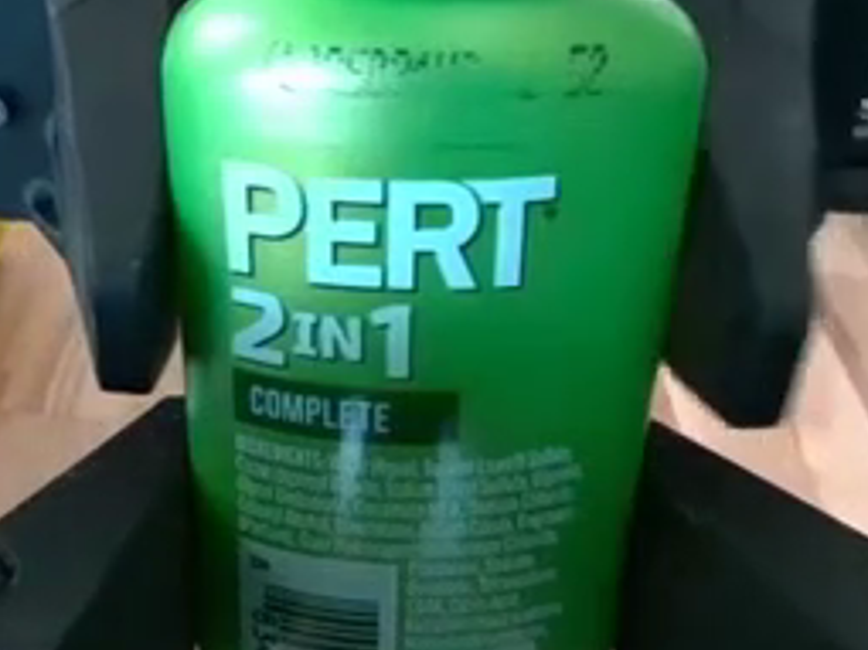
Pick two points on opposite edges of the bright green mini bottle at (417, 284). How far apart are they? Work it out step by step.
True size: about 3.7 cm
Endpoints: (182, 284), (668, 284)
Size in the image = 668 - 182 = 486 px
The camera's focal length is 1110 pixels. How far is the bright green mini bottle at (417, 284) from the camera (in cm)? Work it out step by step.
Distance = focal length * true size / size in the image = 1110 * 3.7 / 486 = 8.5 cm
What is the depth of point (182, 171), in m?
0.083
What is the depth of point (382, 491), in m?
0.081
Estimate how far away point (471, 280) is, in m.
0.077
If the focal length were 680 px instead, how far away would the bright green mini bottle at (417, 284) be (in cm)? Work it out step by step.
Distance = focal length * true size / size in the image = 680 * 3.7 / 486 = 5.2 cm
